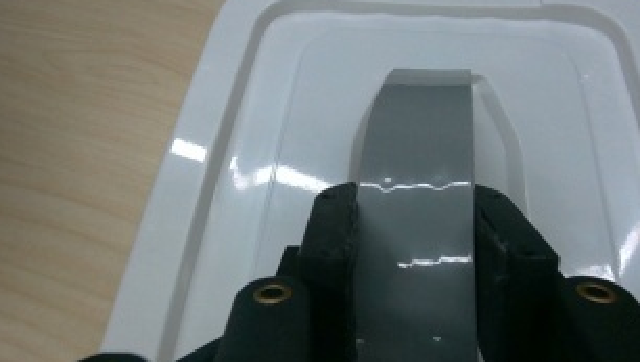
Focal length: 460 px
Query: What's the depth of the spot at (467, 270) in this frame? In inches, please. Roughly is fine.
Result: 3 inches
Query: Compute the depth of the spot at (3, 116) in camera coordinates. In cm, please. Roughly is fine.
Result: 22 centimetres
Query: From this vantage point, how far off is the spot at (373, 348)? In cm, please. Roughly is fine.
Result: 8 centimetres
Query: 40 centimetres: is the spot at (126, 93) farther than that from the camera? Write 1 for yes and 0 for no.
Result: 0
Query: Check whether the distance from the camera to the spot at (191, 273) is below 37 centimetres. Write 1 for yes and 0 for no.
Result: 1
